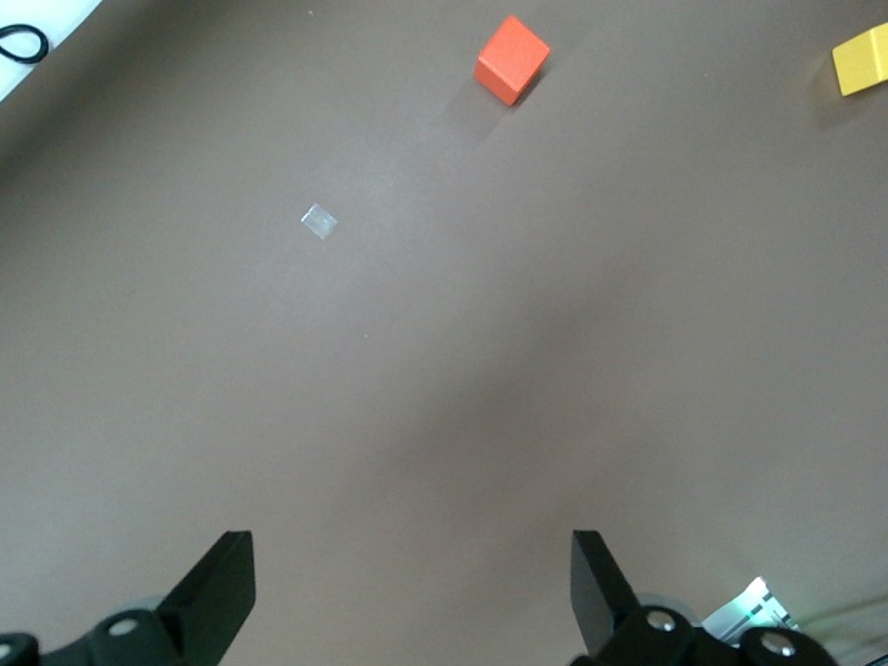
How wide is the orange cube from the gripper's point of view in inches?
2
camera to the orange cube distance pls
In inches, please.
19
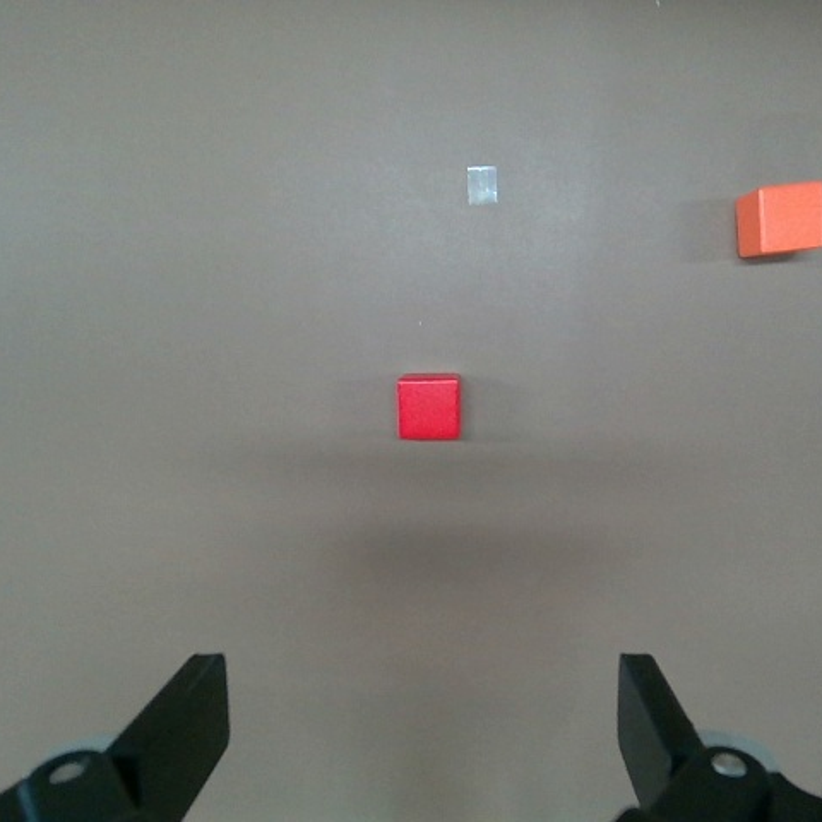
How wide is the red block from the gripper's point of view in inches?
2
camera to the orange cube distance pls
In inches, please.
20
